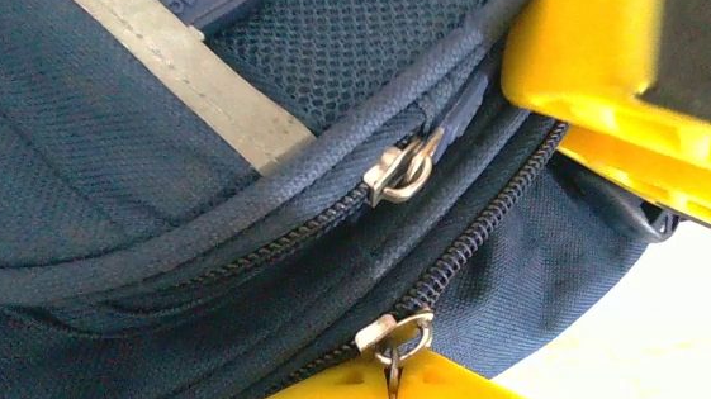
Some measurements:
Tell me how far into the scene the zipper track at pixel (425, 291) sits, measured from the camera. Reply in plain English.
Measured from the camera, the zipper track at pixel (425, 291) is 3.4 in away.

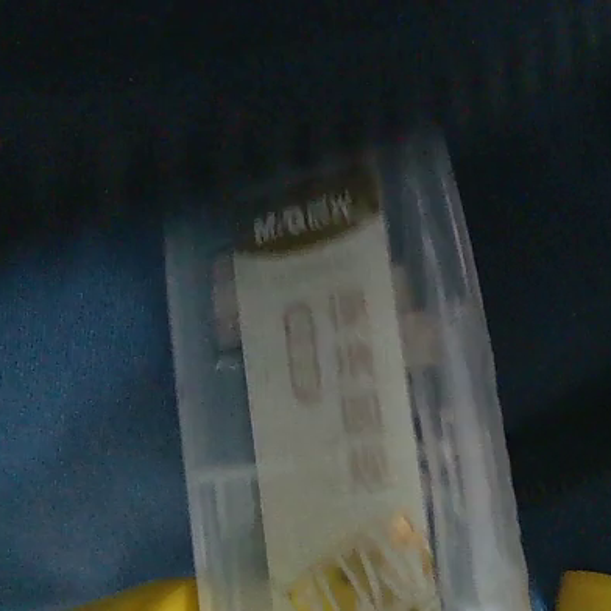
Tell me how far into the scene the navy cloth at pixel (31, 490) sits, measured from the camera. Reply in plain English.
Measured from the camera, the navy cloth is 4.7 in away.

